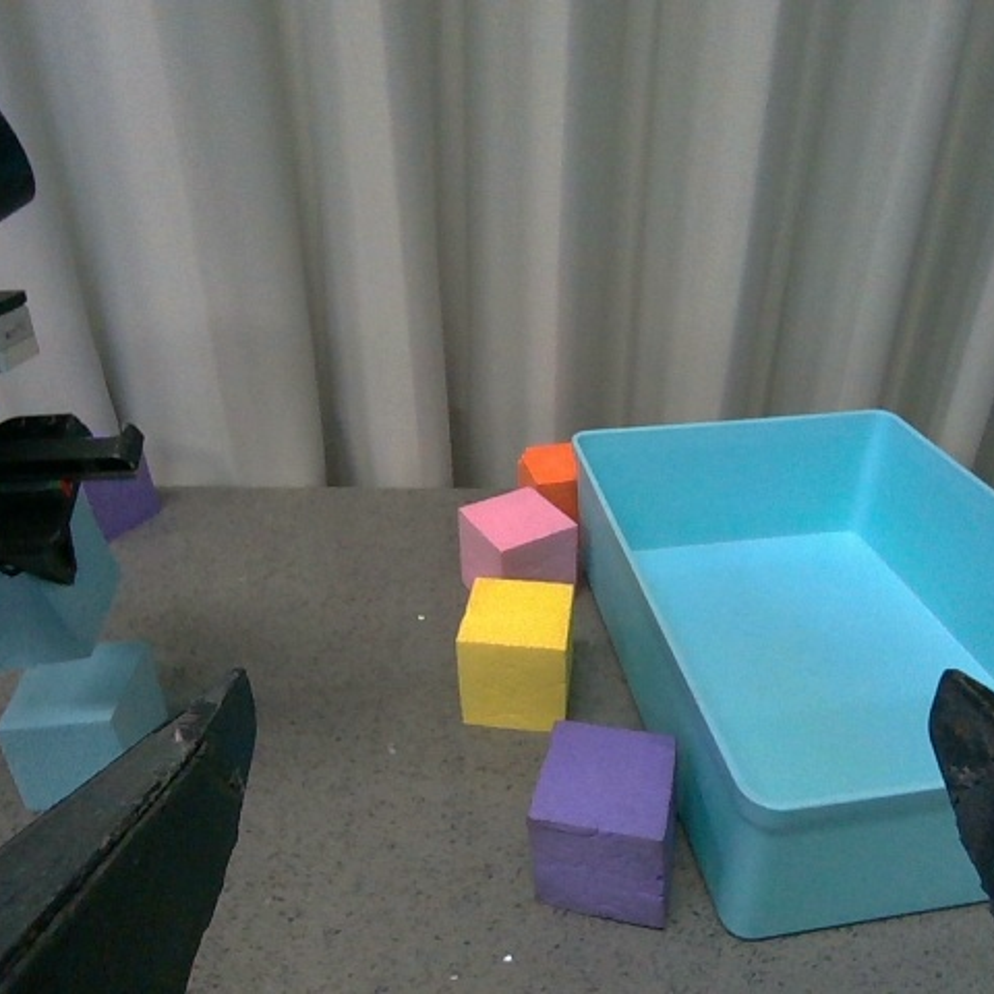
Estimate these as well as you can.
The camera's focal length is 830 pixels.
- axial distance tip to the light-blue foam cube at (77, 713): 8.4 in
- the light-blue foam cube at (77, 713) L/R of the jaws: left
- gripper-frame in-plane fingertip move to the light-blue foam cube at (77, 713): left 8.5 in / down 8.4 in
